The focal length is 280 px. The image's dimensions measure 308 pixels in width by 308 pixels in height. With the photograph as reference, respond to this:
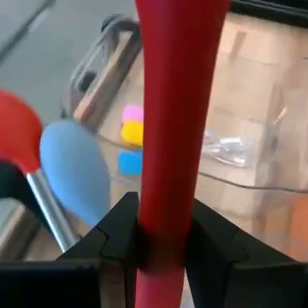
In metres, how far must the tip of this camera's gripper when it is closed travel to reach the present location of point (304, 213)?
0.221

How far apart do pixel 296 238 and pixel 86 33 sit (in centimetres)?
185.0

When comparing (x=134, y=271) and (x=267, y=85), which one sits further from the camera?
(x=267, y=85)

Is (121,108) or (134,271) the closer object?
(134,271)

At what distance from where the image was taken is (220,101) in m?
0.415

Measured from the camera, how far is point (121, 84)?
422 mm

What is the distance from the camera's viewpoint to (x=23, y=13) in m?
1.894

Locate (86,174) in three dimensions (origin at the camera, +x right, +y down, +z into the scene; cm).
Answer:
(-5.3, 1.7, 21.6)

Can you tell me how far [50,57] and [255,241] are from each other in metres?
1.868

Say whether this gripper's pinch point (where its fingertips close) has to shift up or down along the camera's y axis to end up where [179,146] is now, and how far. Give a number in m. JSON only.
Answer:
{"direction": "up", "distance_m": 0.022}

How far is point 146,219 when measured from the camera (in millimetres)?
77

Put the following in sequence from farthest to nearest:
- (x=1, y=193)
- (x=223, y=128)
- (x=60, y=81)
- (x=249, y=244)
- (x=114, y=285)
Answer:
(x=60, y=81) > (x=223, y=128) > (x=1, y=193) > (x=249, y=244) > (x=114, y=285)

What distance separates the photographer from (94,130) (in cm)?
37.3

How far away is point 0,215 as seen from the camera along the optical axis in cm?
30.7

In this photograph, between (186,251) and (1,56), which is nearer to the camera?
(186,251)

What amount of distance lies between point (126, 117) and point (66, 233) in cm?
20.2

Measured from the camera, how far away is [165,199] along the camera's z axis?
0.072 metres

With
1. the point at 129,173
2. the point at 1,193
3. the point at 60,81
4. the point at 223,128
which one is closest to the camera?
the point at 1,193

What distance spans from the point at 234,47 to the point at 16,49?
66.33 inches

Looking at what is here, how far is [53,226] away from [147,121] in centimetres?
18.0

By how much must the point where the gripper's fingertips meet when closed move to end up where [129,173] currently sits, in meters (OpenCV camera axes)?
(-0.033, 0.004, 0.235)

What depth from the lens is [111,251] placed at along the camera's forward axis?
0.062 m

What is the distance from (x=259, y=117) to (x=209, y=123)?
0.072 metres

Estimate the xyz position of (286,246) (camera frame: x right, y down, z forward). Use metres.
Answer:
(0.144, 0.101, 0.312)

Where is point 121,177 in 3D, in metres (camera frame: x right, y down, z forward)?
(-0.041, 0.029, 0.345)

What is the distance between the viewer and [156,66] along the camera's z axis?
0.058 meters

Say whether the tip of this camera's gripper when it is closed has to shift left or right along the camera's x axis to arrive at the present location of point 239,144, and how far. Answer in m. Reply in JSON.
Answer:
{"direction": "right", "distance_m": 0.110}
